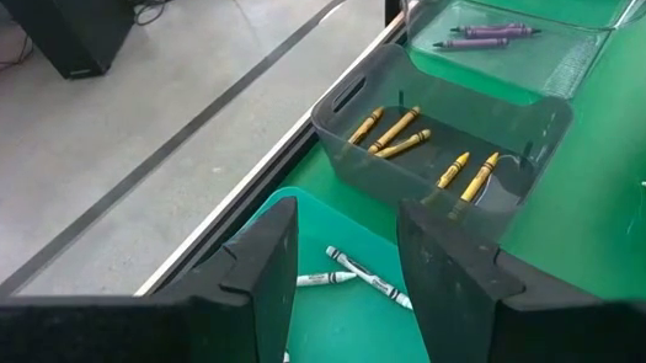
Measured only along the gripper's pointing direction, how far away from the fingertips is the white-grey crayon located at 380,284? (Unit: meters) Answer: 0.177
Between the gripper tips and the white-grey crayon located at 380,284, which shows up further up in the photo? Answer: the gripper tips
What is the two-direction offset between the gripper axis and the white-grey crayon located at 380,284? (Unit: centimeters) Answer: right by 4.6, down by 16.8
